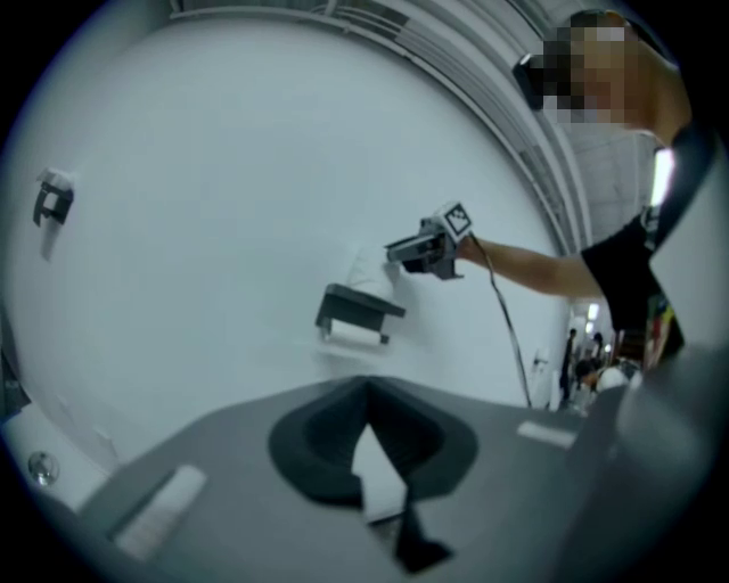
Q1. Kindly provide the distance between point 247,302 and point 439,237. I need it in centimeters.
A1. 41.9 cm

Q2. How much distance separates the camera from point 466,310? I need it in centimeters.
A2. 59.6 cm

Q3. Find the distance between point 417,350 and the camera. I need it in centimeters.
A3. 50.2 cm

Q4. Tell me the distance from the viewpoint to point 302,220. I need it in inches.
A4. 14.9 in

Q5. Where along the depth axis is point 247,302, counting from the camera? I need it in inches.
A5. 13.0 in

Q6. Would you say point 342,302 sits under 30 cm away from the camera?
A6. no

